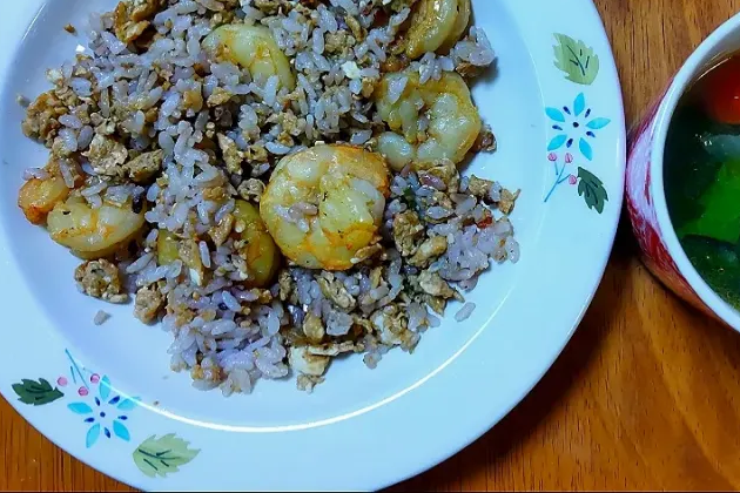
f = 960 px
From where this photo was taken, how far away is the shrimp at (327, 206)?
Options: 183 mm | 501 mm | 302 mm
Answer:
302 mm
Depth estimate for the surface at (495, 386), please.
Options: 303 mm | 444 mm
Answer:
303 mm
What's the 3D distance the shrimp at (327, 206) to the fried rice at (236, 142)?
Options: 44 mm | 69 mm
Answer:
44 mm
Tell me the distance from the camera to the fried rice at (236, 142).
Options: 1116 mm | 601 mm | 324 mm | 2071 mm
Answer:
324 mm
